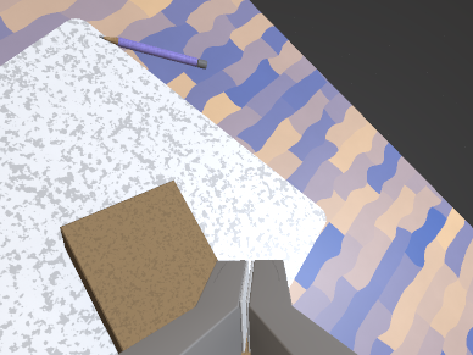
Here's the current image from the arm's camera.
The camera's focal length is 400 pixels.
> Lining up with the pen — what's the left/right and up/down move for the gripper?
Left: 11.1 cm, then up: 8.1 cm.
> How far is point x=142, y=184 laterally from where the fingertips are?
Left: 11.1 cm.
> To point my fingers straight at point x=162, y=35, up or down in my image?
Up.
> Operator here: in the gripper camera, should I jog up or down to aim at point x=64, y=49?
Up.
